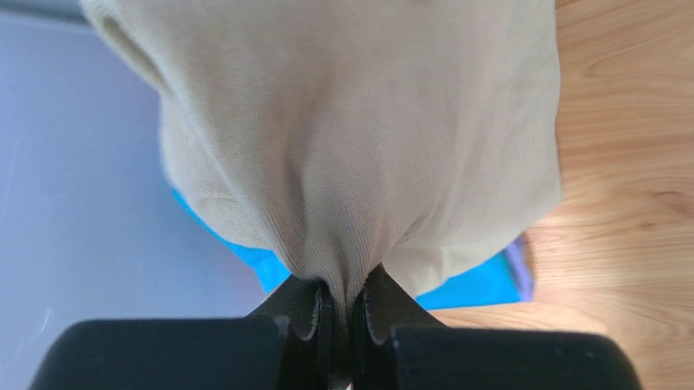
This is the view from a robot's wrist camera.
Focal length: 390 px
A string stretched from the point at (374, 322) to the point at (40, 169) would measure 0.289 metres.
The point at (109, 385) appears at a camera distance of 0.029 metres.
The depth of the point at (21, 265) is 0.246 metres.
